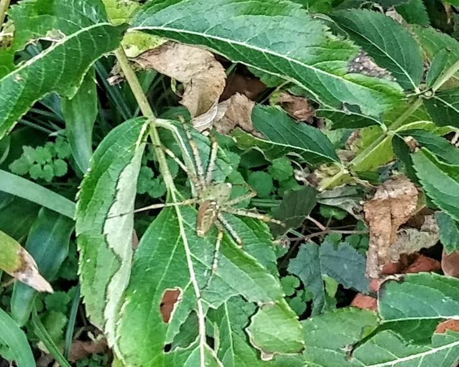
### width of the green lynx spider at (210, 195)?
~43 mm.

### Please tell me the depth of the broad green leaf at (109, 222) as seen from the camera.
~284 mm.

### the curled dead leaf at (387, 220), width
~15 mm.

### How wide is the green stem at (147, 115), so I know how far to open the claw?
~3 mm.

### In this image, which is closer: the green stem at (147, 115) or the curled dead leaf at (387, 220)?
The green stem.

